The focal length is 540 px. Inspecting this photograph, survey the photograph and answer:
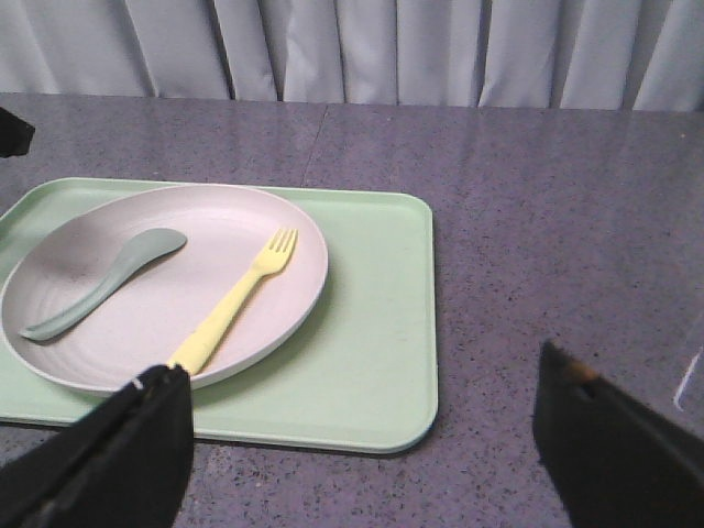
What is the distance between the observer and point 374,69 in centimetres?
69.6

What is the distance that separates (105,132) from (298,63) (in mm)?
252

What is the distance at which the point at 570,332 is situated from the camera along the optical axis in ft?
1.258

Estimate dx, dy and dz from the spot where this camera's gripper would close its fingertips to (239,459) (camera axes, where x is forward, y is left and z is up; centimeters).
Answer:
(19.2, 6.5, -8.6)

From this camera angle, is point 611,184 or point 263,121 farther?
point 263,121

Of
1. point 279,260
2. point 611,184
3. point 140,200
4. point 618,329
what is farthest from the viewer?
point 611,184

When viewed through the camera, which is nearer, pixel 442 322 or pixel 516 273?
pixel 442 322

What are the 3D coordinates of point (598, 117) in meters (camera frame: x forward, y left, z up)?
(0.669, -0.307, 0.164)

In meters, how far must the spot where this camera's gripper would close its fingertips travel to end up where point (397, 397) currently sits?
0.230

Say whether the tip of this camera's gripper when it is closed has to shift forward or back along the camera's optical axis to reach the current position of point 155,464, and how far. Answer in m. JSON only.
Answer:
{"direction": "back", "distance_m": 0.018}

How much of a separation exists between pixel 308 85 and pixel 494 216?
338mm

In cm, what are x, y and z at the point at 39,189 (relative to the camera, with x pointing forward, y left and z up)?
(52.2, 29.6, 5.9)

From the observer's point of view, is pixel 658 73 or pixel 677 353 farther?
pixel 658 73

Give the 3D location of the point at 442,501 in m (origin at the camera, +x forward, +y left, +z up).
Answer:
(0.288, -0.050, -0.132)

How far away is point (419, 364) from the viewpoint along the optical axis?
358mm

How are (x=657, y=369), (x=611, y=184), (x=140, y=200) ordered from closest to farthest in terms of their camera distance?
(x=657, y=369) < (x=140, y=200) < (x=611, y=184)

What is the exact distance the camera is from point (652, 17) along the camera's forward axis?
0.627 metres

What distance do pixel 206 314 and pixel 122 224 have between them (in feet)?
0.432

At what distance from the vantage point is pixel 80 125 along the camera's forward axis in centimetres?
66.7

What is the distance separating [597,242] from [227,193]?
0.325m

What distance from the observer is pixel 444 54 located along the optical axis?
0.686 metres

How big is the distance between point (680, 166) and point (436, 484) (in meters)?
0.458

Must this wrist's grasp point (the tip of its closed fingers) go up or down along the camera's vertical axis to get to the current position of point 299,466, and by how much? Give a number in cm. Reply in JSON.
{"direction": "down", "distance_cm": 8.9}

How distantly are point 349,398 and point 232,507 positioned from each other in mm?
90

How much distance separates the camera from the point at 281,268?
429 millimetres

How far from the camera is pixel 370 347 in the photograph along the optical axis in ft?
1.215

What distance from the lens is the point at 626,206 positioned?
1.679 ft
